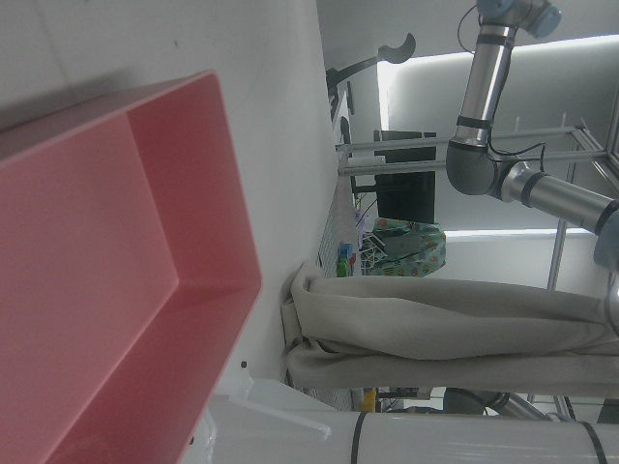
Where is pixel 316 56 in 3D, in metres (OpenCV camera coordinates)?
(0.015, -0.531, 1.364)

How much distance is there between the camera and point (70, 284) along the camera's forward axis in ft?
1.17

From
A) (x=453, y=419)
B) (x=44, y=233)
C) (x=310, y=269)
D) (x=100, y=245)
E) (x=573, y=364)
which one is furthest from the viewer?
(x=310, y=269)

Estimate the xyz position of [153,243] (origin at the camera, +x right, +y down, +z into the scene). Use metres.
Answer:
(-0.167, 0.014, 0.471)

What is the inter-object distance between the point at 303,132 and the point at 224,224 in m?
0.74

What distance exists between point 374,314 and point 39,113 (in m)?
0.68

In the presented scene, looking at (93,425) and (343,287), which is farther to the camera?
(343,287)

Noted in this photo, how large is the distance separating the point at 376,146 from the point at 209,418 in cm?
154.3

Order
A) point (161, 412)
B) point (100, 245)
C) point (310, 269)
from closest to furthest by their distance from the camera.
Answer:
point (161, 412) < point (100, 245) < point (310, 269)

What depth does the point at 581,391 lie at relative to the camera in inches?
33.34

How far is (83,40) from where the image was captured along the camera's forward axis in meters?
0.38

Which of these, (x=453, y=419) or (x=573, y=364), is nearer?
(x=453, y=419)

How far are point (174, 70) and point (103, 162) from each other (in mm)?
191

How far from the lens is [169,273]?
50.2cm

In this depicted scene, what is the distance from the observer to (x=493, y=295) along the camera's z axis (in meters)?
0.92

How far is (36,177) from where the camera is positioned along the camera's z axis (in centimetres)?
32.8

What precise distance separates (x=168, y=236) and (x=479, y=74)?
2.797ft

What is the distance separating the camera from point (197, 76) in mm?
370

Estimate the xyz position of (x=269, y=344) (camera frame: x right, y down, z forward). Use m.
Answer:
(-0.079, 0.213, 0.829)

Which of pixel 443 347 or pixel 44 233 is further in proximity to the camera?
pixel 443 347

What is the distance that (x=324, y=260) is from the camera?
1.38 m

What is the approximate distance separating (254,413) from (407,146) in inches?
60.85

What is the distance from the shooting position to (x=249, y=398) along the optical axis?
2.203ft
